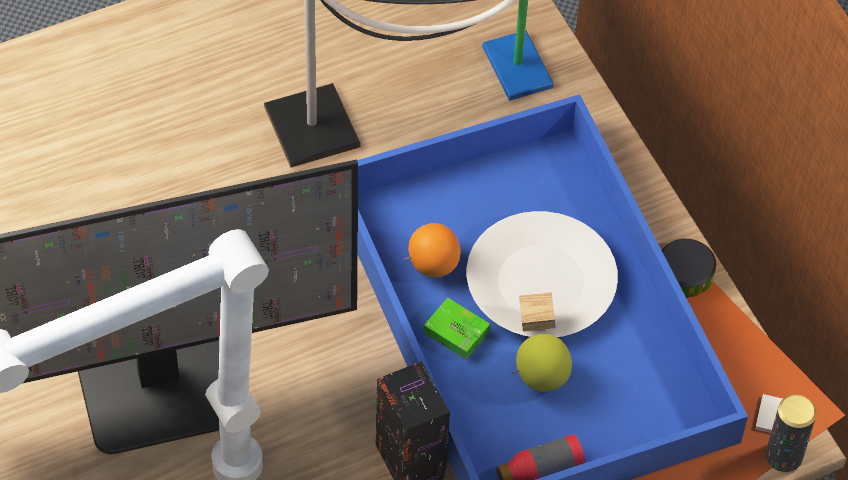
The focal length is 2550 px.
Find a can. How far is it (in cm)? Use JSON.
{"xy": [691, 265], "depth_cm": 374.9}
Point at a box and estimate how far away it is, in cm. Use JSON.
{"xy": [412, 425], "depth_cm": 341.5}
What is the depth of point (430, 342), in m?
3.701
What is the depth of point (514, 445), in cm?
360.9
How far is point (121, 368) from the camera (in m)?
3.657
